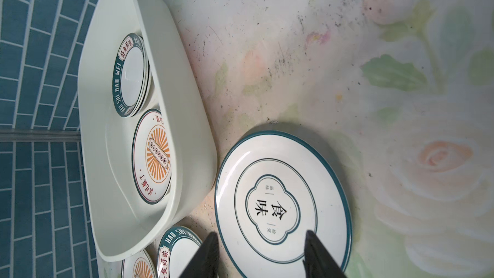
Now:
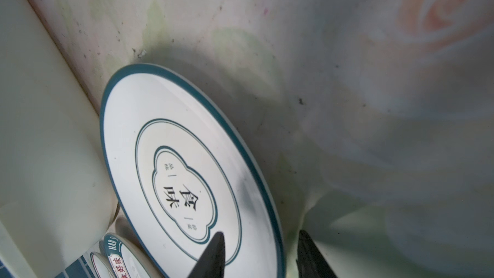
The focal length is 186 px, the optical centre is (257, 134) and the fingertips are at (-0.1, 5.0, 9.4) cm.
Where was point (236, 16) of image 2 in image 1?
[344, 129]
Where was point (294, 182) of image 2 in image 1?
[358, 214]
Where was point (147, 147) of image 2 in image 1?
[255, 172]
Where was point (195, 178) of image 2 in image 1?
[289, 199]
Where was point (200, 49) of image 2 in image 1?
[317, 134]
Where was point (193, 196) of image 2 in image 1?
[282, 210]
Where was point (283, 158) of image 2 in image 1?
[353, 199]
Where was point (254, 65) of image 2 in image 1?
[348, 151]
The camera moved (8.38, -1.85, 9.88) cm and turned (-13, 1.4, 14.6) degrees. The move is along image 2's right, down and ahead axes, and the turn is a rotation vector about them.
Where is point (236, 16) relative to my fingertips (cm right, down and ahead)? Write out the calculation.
Match in image 1: (344, 129)
Lens distortion: small
With the camera's turn undone = (344, 129) rotated by (13, -1.4, -14.6) degrees = (333, 64)
Disparity in x = 333 - 236 = 97 px
Pixels from centre = 333 - 257 = 76 px
Depth = (focal length * move right - pixels from centre * move ahead) / disparity = (186 * 8.38 - 76 * 9.88) / 97 = (1558.68 - 750.88) / 97 = 807.8 / 97 = 8.3 cm
Right of the camera ~ -1.0 cm
Down from the camera ~ -5.0 cm
From the fingertips = (right, down, depth) - fingertips = (-1.0, -5.0, 8.3) - (-0.1, 5.0, 9.4) = (-0.9, -10.0, -1.1) cm
Would closing now pinch that exact spot? no
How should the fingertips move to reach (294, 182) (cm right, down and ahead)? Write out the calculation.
Match in image 1: (358, 214)
Lens distortion: small
With the camera's turn undone = (358, 214) rotated by (13, -1.4, -14.6) degrees = (358, 142)
Disparity in x = 358 - 294 = 64 px
Pixels from centre = 358 - 257 = 101 px
Depth = (focal length * move right - pixels from centre * move ahead) / disparity = (186 * 8.38 - 101 * 9.88) / 64 = (1558.68 - 997.88) / 64 = 560.8 / 64 = 8.8 cm
Right of the camera ~ 1.7 cm
Down from the camera ~ 2.1 cm
From the fingertips = (right, down, depth) - fingertips = (1.7, 2.1, 8.8) - (-0.1, 5.0, 9.4) = (1.8, -2.9, -0.6) cm
Would closing now pinch that exact spot? no
